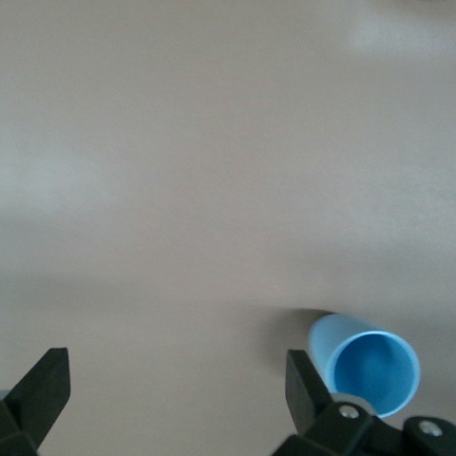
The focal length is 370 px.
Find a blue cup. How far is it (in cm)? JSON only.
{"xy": [363, 361], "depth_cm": 37.3}
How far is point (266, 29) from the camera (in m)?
0.40
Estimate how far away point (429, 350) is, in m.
0.40
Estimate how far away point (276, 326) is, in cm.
41.1
